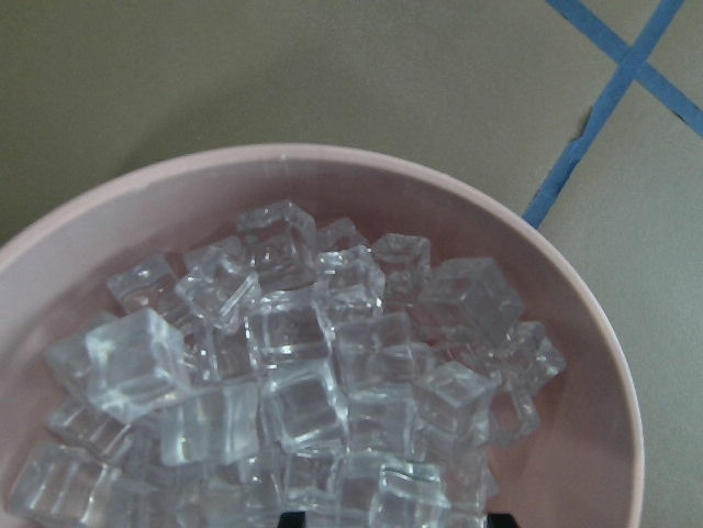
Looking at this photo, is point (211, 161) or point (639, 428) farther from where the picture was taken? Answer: Point (639, 428).
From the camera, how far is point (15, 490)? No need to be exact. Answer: 161 mm.
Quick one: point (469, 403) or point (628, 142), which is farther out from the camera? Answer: Point (628, 142).
